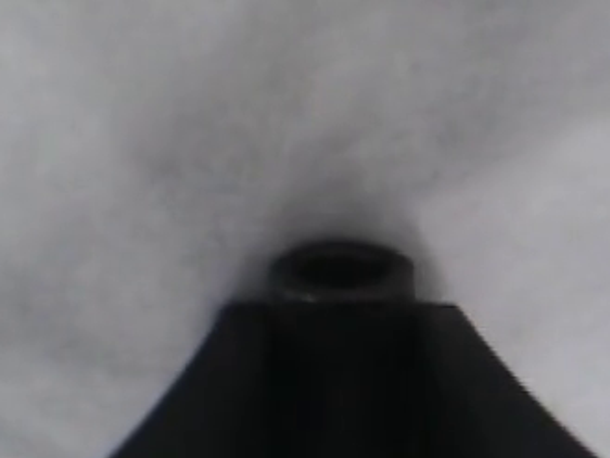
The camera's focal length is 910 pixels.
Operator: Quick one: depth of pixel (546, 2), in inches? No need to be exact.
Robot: 4 inches
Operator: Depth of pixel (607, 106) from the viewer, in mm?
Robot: 118 millimetres
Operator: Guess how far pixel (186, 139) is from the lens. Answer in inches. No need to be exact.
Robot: 4 inches
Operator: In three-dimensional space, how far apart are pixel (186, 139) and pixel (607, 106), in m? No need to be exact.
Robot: 0.05 metres
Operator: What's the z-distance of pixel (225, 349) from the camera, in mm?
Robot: 104 millimetres
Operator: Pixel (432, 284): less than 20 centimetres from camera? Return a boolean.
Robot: true
